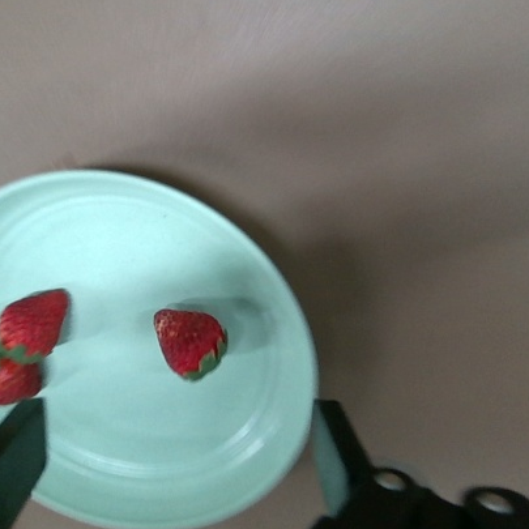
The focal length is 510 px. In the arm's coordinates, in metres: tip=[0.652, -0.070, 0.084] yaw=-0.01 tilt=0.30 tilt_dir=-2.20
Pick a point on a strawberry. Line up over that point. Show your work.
Strawberry: at (192, 338)
Going straight down, the gripper lands at: (222, 298)
Gap right in the picture ≈ -0.010 m
Gap up in the picture ≈ -0.009 m
Picture right, in the arm's axes = (cos(yaw), sin(yaw)) = (cos(-0.01), sin(-0.01)) = (1.000, -0.010)
Picture up, in the arm's axes = (-sin(yaw), cos(yaw)) = (0.010, 1.000)
Move = gap right · picture right + gap up · picture up = -0.010 · (1.000, -0.010) + (-0.009) · (0.010, 1.000) = (-0.010, -0.009) m
Goal = tip + move = (0.652, -0.070) + (-0.010, -0.009) = (0.642, -0.079) m
Distance to move = √((-0.010)² + (-0.009)²) = 0.013 m
Lined up before moving (within 0.02 m)? 0.013 < 0.02, so yes
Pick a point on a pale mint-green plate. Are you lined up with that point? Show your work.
Pale mint-green plate: at (154, 449)
Going straight down, the gripper lands at: (222, 298)
Gap right in the picture ≈ -0.038 m
Gap up in the picture ≈ -0.093 m
Picture right, in the arm's axes = (cos(yaw), sin(yaw)) = (cos(-0.01), sin(-0.01)) = (1.000, -0.010)
Picture up, in the arm's axes = (-sin(yaw), cos(yaw)) = (0.010, 1.000)
Move = gap right · picture right + gap up · picture up = -0.038 · (1.000, -0.010) + (-0.093) · (0.010, 1.000) = (-0.039, -0.093) m
Goal = tip + move = (0.652, -0.070) + (-0.039, -0.093) = (0.613, -0.163) m
Distance to move = √((-0.039)² + (-0.093)²) = 0.101 m
Lined up (within 0.02 m)? 0.101 ≥ 0.02, so no
